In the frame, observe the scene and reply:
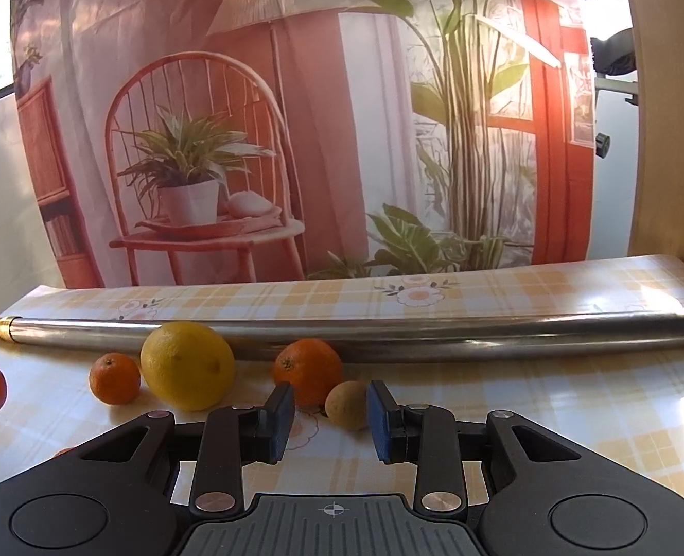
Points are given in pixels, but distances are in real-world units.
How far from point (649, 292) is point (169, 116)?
75.4cm

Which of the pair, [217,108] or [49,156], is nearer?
[217,108]

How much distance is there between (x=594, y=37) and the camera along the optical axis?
21.00 inches

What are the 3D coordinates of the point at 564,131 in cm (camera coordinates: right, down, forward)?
(34.2, -22.9, 49.1)

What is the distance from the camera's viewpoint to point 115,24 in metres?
0.536

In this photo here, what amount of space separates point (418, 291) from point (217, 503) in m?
0.290

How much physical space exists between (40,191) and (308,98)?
739 millimetres

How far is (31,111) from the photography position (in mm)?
647

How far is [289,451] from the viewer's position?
0.184 metres

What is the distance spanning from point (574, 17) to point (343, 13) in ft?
1.176

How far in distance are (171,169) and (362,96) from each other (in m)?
0.381

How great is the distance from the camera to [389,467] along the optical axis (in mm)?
168

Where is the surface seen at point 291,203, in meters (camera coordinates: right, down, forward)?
(-0.087, -0.130, 0.659)

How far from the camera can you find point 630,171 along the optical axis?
0.646m

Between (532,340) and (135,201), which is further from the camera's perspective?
(135,201)

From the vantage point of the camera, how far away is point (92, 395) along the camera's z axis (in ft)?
0.770

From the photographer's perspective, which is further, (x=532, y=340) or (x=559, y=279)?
(x=559, y=279)

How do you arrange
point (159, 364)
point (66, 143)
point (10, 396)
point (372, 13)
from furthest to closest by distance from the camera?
point (66, 143), point (372, 13), point (10, 396), point (159, 364)

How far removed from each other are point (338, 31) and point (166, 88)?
1.070 feet

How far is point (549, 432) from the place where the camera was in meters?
0.076

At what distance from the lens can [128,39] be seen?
0.550m

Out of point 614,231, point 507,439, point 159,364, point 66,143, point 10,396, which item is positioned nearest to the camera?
point 507,439

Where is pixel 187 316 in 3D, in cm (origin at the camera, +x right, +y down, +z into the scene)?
(-14.3, 3.4, 33.6)
